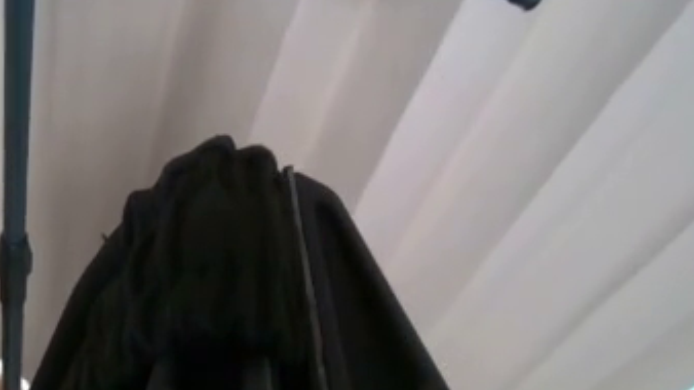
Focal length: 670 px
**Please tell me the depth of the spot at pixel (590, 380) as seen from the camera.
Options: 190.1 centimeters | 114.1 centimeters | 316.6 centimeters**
114.1 centimeters

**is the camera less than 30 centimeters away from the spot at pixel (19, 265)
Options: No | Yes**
No

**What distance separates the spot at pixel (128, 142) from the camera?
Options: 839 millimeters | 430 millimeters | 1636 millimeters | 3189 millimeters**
839 millimeters

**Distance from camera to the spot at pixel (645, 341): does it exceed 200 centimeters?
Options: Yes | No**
No

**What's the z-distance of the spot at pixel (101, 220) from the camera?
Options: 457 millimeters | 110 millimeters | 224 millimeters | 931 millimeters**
931 millimeters

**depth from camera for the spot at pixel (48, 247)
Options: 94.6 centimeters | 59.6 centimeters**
94.6 centimeters

